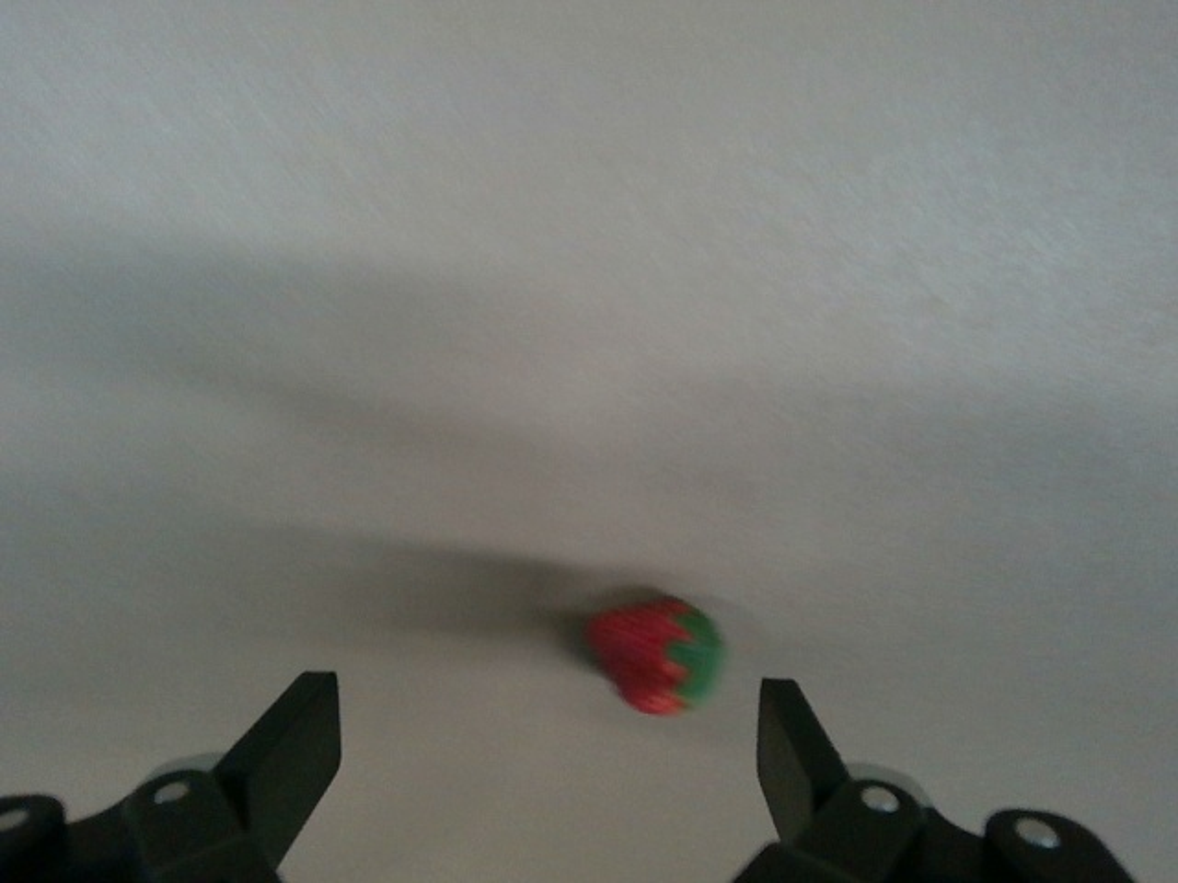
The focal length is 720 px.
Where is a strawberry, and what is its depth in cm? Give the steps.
Position in the image: (659, 652)
Endpoints: (636, 604), (688, 707)
Size in the image = √((688 - 636)² + (707 - 604)²) = 115 px
Physical size ≈ 3.1 cm
Depth = focal length · physical size / size in the image = 720 · 3.1 / 115 = 19.4 cm
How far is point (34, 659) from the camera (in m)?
0.213
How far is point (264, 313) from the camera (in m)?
0.190
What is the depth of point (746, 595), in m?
0.209
